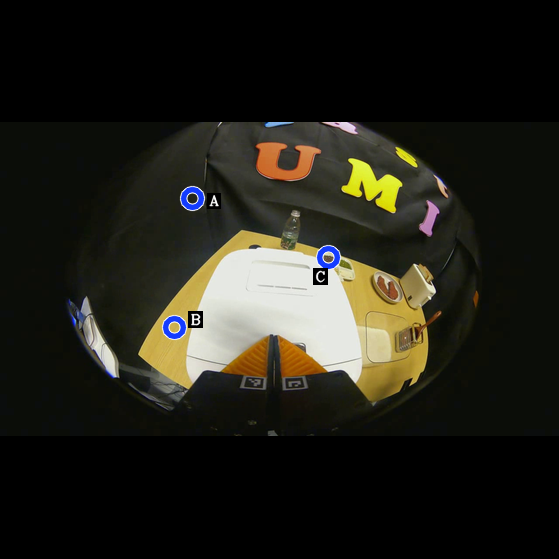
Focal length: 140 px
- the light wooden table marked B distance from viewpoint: 10.3 inches
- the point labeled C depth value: 22.4 inches
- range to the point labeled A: 18.9 inches
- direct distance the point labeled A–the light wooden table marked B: 26.4 inches
